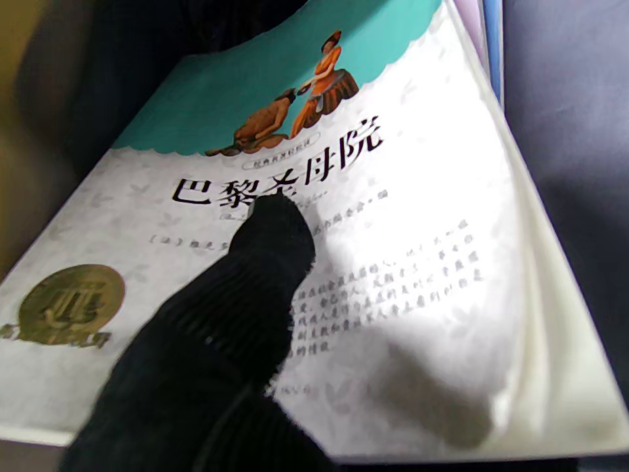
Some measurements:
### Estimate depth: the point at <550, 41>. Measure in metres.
approximately 0.151 metres

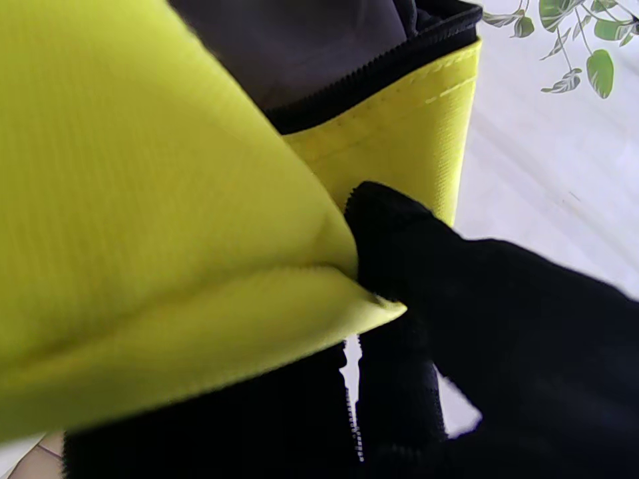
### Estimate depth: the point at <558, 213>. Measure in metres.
approximately 0.592 metres

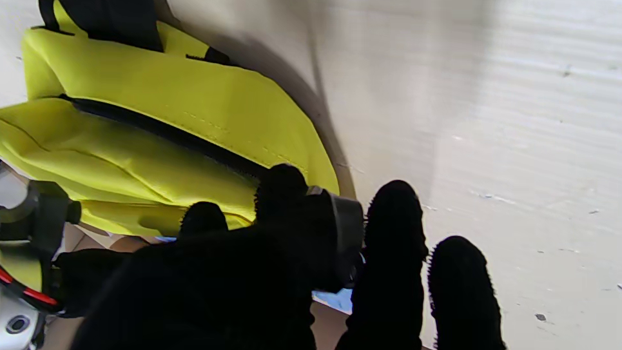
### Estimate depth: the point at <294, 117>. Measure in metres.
approximately 0.209 metres

